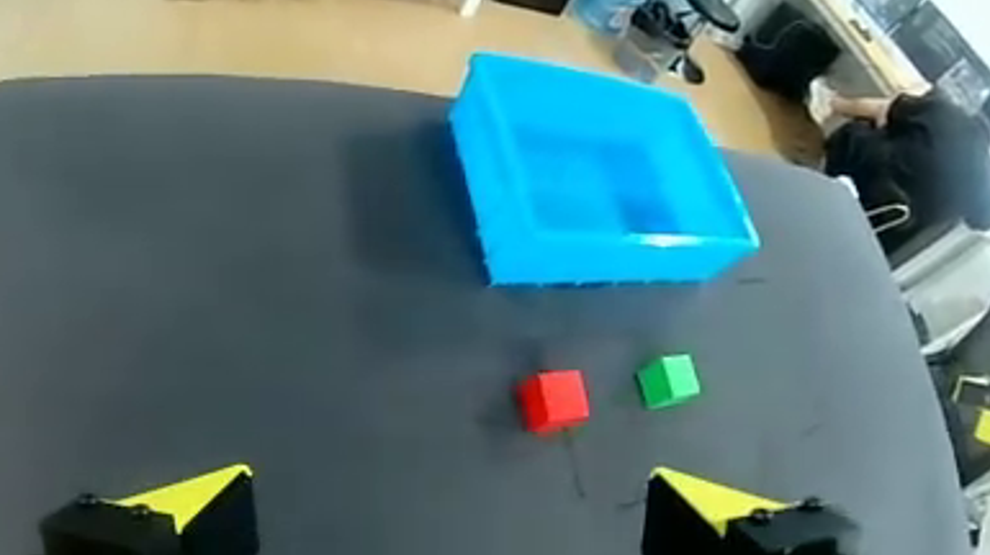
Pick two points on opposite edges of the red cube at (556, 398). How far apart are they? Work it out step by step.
Real size ≈ 3.9 cm
Opposite edges: (523, 410), (584, 390)
Apparent size = √((584 − 523)² + (410 − 390)²) = 64 px
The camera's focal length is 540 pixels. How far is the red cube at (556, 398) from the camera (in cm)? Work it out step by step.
Depth = focal length × real size ÷ apparent size = 540 × 3.9 ÷ 64 = 32.9 cm
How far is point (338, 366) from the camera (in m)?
0.30
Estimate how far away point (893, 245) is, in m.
1.62
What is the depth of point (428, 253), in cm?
36.6
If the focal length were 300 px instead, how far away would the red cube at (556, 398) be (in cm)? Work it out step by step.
Depth = focal length × real size ÷ apparent size = 300 × 3.9 ÷ 64 = 18.3 cm
